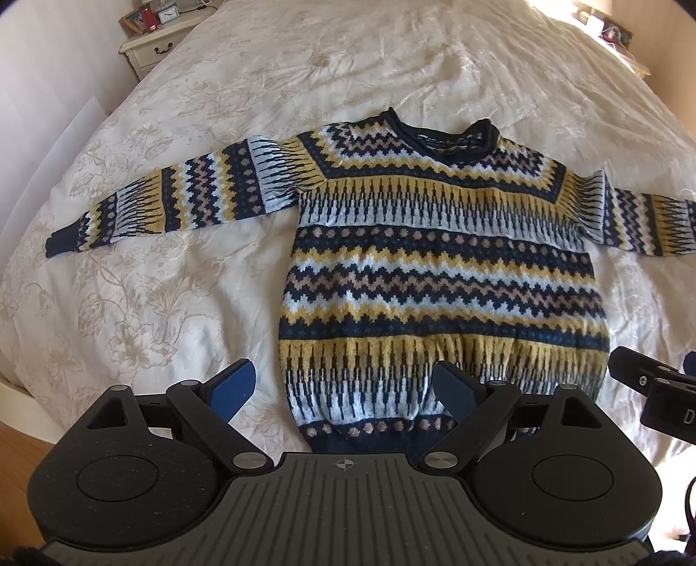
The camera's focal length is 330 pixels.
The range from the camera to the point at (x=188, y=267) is 37.7cm.
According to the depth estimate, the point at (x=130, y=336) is 32.7cm from the camera.
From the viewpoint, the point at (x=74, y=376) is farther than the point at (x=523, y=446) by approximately 25.4cm.
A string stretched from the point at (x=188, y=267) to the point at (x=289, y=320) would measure 15.8cm.
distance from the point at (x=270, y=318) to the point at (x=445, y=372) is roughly 24.6cm
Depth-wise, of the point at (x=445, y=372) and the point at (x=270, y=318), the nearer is the point at (x=445, y=372).
